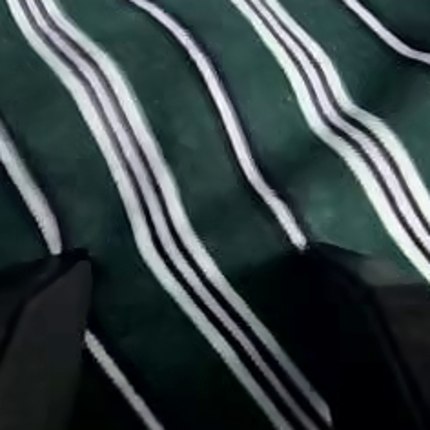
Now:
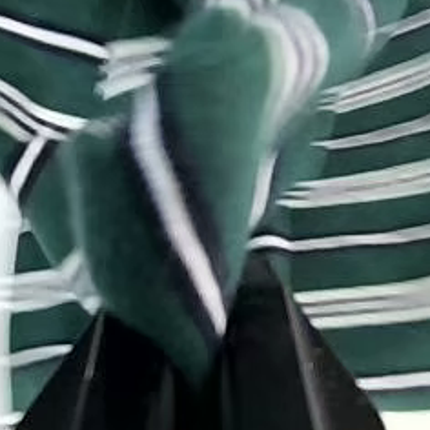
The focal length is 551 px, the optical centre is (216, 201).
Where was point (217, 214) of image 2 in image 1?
moved
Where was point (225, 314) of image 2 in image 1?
moved
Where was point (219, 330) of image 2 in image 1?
moved
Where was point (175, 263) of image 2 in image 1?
moved
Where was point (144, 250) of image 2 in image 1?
moved
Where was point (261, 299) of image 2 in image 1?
on the gripper
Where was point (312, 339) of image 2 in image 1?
on the gripper
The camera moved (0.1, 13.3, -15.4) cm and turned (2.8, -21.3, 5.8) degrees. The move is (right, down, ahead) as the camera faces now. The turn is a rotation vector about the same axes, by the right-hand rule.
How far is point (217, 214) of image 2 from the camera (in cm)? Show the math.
Same point in image 1: it moved, so can't triangulate
Depth by eye ~ 6.6 cm
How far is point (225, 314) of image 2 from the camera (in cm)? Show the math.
Same point in image 1: it moved, so can't triangulate
Depth by eye ~ 6.7 cm
